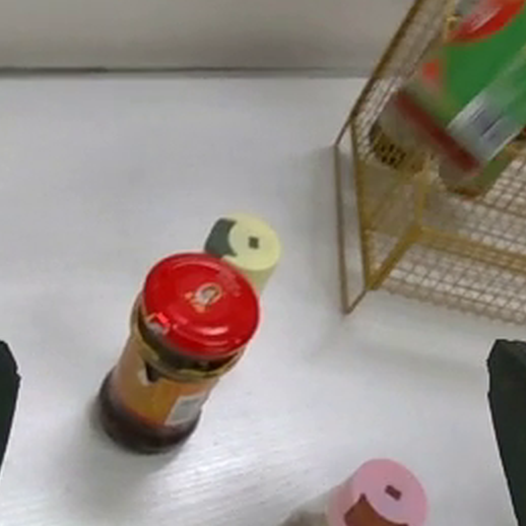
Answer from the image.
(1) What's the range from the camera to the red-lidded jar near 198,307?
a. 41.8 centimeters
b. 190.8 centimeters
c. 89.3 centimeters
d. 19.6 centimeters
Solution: a
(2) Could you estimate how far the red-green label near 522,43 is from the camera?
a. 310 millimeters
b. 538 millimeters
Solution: a
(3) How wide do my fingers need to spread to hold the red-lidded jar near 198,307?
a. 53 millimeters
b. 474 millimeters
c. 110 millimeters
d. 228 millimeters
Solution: a
